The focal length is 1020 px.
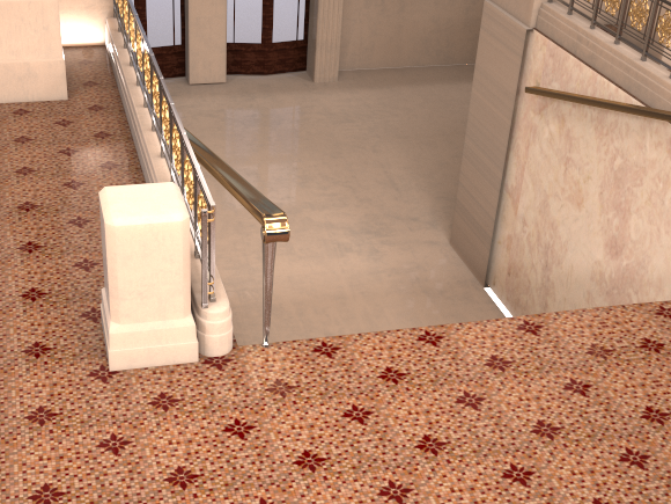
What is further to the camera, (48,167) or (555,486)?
(48,167)

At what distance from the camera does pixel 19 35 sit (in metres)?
7.67

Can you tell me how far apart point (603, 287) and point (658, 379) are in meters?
4.33

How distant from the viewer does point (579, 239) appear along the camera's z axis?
977cm

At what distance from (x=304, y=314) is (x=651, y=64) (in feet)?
14.3

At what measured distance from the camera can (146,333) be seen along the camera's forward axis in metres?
4.89

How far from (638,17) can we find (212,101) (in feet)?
28.7

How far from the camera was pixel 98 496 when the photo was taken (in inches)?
164

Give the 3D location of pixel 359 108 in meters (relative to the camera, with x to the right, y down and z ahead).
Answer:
(0.37, -2.28, 16.45)

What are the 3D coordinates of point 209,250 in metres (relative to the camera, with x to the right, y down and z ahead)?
(-0.61, -0.01, 4.95)

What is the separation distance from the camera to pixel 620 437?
4.75 m

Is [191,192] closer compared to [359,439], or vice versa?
[359,439]

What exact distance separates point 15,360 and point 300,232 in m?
7.84

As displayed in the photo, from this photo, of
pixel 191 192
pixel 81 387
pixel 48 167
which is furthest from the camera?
pixel 48 167

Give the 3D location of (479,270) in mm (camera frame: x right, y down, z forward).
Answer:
(1648, 218, 11829)

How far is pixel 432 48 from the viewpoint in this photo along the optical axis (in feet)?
60.0

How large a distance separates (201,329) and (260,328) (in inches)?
224

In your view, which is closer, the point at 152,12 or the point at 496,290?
the point at 496,290

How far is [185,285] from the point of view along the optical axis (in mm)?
4850

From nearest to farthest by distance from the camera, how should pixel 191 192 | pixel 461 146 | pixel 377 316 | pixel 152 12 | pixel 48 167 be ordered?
1. pixel 191 192
2. pixel 48 167
3. pixel 377 316
4. pixel 461 146
5. pixel 152 12

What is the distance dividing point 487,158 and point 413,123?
4747mm

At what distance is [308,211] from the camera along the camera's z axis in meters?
13.2

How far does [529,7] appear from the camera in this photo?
1034cm
